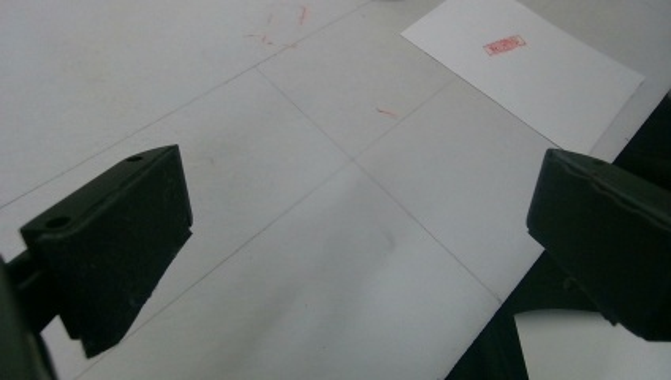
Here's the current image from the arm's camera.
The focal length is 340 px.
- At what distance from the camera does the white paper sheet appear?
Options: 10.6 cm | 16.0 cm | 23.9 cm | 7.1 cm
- 23.9 cm
